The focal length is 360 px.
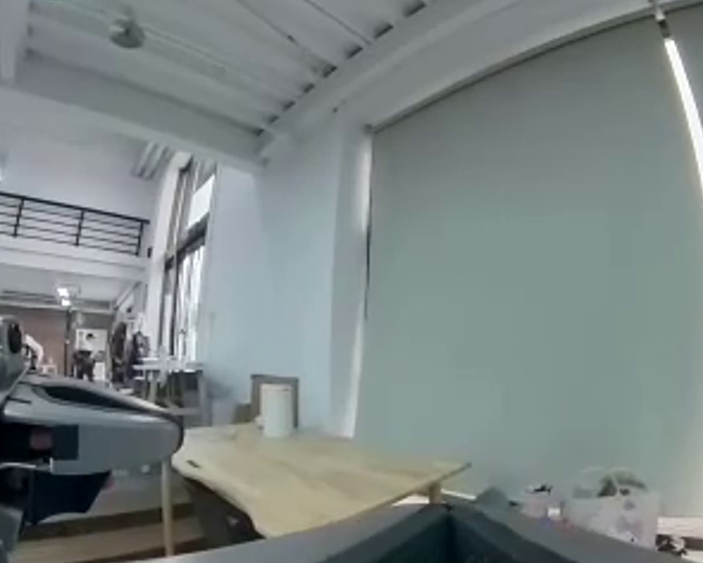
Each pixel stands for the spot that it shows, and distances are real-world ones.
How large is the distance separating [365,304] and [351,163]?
882mm

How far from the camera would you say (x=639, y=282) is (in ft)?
3.30

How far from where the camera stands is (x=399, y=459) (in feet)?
4.06

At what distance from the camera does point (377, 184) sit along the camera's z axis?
221.8 centimetres

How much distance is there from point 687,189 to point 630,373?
27.58 inches

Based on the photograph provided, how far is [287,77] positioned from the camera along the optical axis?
2.46 metres

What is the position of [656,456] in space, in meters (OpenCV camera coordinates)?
(1.010, 0.587, 0.846)

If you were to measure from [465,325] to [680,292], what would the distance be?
901mm

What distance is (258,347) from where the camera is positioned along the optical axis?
2.72 meters

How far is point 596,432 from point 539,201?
0.97 m

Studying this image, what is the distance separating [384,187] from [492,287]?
0.98 metres

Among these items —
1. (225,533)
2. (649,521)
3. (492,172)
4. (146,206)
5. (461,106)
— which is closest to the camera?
(649,521)

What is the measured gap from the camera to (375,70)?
2.03 meters

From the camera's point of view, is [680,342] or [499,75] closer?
[680,342]

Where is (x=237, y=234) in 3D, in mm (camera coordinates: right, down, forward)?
(-1048, -429, 3415)

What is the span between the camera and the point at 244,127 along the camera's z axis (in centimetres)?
308.5

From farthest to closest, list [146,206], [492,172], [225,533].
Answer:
[146,206] > [492,172] > [225,533]

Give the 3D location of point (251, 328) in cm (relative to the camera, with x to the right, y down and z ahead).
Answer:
(-78.3, 34.8, 286.6)

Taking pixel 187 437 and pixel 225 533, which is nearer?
pixel 225 533

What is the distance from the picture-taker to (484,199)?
1.59 meters

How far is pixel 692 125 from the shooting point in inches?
35.58

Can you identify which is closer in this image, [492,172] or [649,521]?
[649,521]

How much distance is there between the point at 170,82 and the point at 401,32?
1685mm
